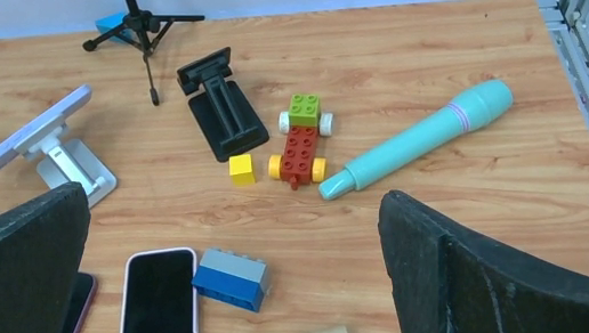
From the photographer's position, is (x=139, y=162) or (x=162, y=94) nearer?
(x=139, y=162)

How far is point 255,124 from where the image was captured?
58.9 centimetres

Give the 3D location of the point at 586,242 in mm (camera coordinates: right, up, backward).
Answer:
(272, -70, -488)

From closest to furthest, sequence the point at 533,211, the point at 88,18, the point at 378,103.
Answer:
the point at 533,211, the point at 378,103, the point at 88,18

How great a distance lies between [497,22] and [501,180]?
253 millimetres

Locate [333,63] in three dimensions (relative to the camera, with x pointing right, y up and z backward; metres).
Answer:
(0.052, 0.139, -0.656)

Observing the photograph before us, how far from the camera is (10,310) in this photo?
0.099m

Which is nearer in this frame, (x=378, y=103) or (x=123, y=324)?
(x=123, y=324)

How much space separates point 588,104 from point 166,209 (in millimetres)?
507

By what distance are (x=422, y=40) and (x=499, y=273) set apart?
62.2cm

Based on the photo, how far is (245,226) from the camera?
20.93 inches

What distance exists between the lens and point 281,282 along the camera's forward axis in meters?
0.494

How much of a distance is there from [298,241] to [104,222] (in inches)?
8.88

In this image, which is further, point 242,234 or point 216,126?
point 216,126

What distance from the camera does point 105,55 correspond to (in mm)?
721

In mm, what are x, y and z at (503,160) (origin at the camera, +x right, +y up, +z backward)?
(223, 8, -546)

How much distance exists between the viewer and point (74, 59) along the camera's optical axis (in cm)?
72.2

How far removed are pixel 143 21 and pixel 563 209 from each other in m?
0.550

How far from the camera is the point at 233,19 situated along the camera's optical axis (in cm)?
73.2

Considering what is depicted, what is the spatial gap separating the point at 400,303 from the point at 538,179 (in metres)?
0.457

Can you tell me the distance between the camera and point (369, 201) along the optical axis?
53.6 cm

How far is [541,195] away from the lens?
0.519 metres

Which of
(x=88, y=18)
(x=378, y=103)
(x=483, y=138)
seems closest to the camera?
(x=483, y=138)
